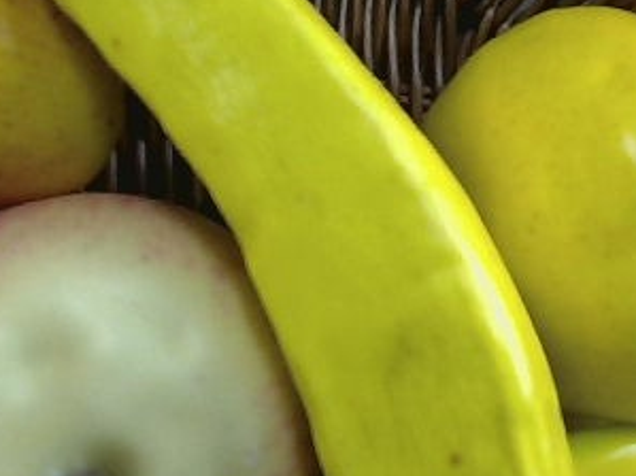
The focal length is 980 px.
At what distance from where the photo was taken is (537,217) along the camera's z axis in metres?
0.153

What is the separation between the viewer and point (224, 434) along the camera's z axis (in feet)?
0.476

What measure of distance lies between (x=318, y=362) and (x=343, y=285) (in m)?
0.012

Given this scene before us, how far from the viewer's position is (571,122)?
15.3 centimetres

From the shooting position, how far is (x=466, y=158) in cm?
16.3

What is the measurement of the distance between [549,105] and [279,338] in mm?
57

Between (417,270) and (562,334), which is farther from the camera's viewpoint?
(562,334)

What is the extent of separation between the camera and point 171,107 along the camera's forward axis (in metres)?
0.145

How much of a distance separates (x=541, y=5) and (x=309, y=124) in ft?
0.307

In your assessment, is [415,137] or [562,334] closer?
[415,137]

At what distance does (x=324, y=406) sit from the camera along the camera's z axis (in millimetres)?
139

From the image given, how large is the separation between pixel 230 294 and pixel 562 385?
0.057m

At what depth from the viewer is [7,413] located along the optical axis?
13.9 cm

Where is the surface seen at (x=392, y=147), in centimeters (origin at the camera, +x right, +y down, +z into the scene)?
(1.0, -1.2, 13.0)

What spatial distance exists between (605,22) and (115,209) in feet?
0.286

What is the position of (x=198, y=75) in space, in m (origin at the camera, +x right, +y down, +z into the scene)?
(-0.017, -0.023, 0.141)

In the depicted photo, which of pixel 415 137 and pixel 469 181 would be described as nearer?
pixel 415 137

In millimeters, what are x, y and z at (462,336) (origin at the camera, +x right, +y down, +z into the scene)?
(18, 13, 126)

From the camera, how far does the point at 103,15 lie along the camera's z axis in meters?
0.148

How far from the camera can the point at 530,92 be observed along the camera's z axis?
0.158 m
